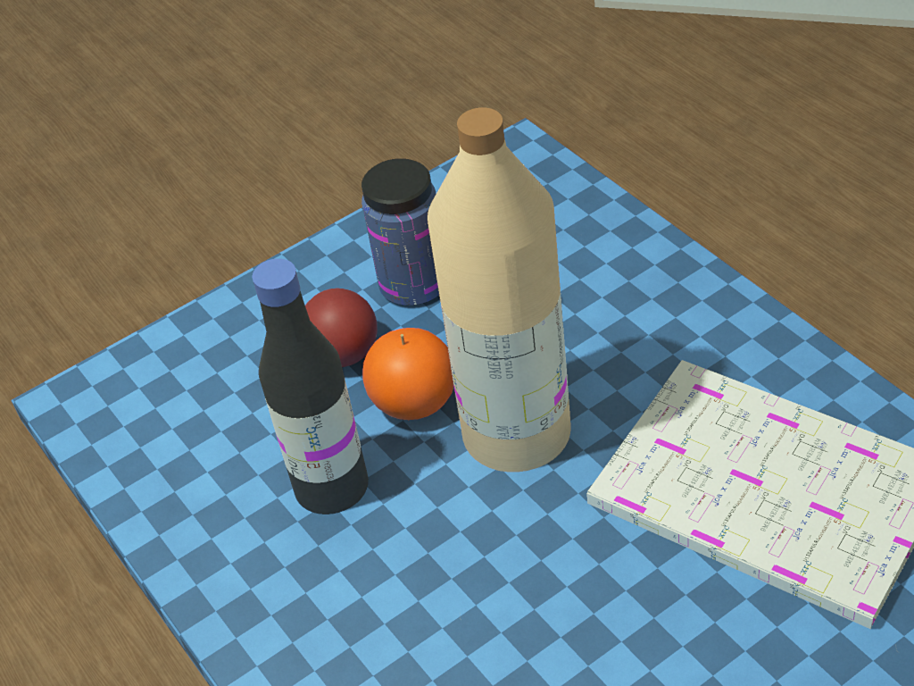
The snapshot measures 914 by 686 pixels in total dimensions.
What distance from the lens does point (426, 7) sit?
275.9 cm

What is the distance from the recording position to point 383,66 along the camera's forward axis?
8.667 ft

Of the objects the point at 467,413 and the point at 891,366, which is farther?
the point at 891,366

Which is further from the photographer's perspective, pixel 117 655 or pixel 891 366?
pixel 891 366

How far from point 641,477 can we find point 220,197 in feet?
4.813

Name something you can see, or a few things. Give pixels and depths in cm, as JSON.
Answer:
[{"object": "ball", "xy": [344, 322], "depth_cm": 119.6}]

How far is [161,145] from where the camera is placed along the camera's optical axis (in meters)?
2.549

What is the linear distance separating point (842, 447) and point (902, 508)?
6.9cm

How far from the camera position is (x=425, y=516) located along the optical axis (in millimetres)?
1122

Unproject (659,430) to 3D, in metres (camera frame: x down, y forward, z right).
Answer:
(0.068, 1.140, 0.158)

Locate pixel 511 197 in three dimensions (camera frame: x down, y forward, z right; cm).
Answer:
(-9.7, 96.8, 3.7)

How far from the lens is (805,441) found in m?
1.116

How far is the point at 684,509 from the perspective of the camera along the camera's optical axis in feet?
3.558

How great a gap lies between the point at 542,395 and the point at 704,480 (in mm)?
140

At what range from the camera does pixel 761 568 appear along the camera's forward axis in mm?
1042

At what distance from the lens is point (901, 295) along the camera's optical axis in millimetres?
2111

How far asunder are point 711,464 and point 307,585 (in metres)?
0.320
